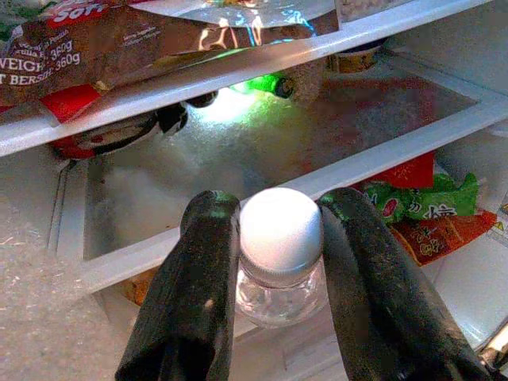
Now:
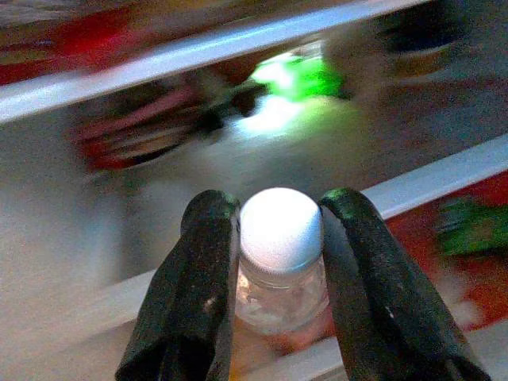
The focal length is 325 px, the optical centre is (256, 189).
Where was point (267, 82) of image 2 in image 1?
hidden
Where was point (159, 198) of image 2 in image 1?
[126, 184]
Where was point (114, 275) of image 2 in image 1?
[92, 251]
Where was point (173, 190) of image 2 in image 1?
[138, 177]
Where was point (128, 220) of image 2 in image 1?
[100, 204]
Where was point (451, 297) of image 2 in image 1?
hidden
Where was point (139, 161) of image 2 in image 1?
[106, 149]
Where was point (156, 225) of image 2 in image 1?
[124, 209]
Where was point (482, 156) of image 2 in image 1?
[383, 153]
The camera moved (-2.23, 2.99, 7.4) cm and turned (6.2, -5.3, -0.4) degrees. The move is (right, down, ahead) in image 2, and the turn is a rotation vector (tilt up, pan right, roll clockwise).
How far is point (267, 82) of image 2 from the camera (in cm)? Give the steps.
Same point in image 1: hidden, so can't triangulate
Depth ≈ 49.3 cm
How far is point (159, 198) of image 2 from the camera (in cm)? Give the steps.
Same point in image 1: (126, 184)
Lens distortion: small
Without the rotation = (126, 184) rotated by (-6.2, 5.3, 0.4) degrees = (159, 218)
Parallax in y = 218 − 198 = 20 px
Pixels from centre = 218 − 189 = 29 px
Depth = (focal length × move down − pixels from centre × move ahead) ÷ parallax = (325 × 2.99 − 29 × 7.4) ÷ 20 = (971.75 − 214.6) ÷ 20 = 757.15 ÷ 20 = 37.9 cm
